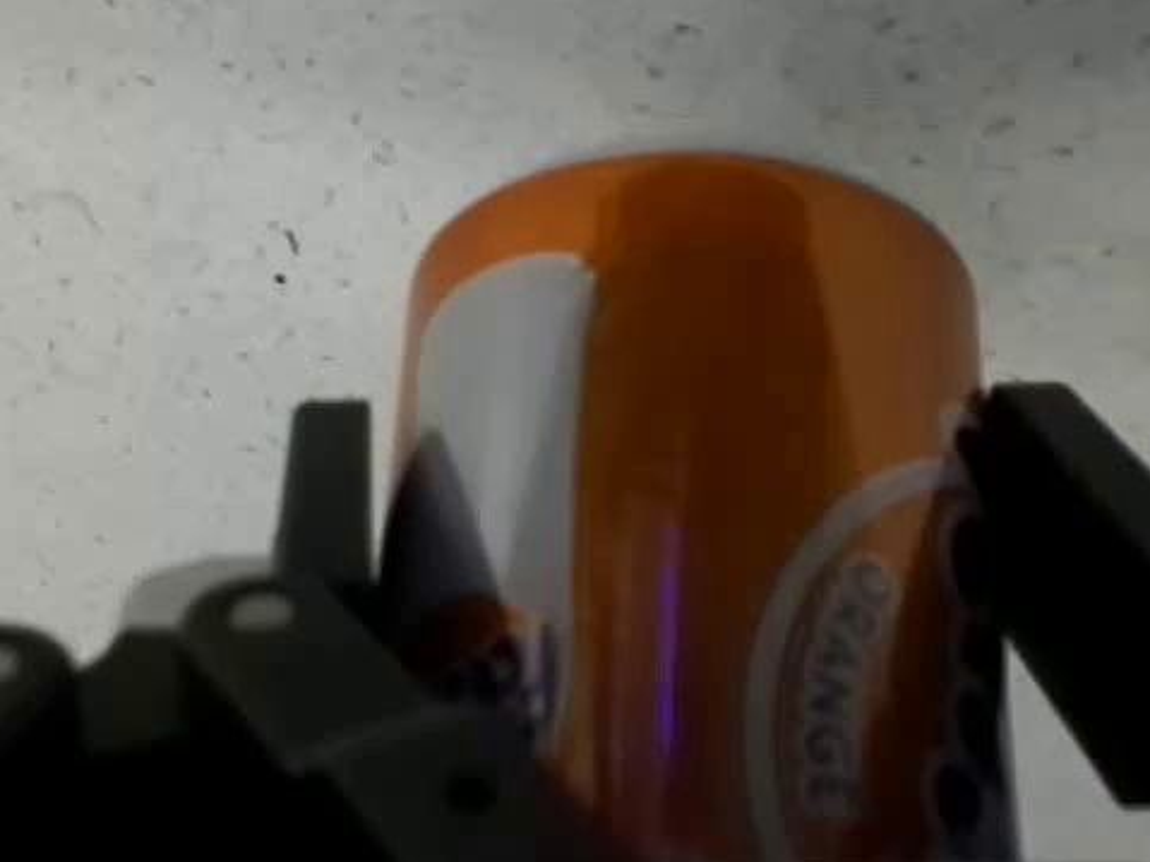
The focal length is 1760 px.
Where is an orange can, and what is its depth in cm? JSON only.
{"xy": [728, 488], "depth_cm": 14.0}
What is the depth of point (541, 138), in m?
0.293
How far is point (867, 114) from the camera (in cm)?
27.7
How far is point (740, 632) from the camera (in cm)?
13.4
